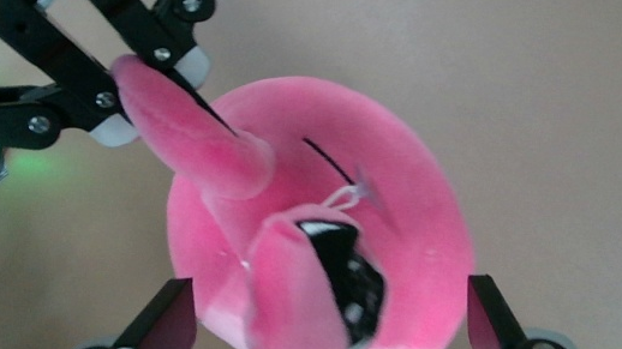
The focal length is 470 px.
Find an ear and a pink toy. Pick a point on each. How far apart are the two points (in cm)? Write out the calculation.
Ear: at (232, 167), depth ≈ 17.6 cm
Pink toy: at (320, 240), depth ≈ 17.1 cm
Difference in the image plane ≈ 4.3 cm
Depth difference = 17.6 - 17.1 = 0.5 cm
Total distance = √(difference in the image plane² + depth difference²) = √(4.3² + 0.5²) = 4.3 cm
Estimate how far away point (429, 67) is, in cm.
56.1
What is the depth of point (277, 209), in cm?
19.1
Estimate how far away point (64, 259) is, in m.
0.66
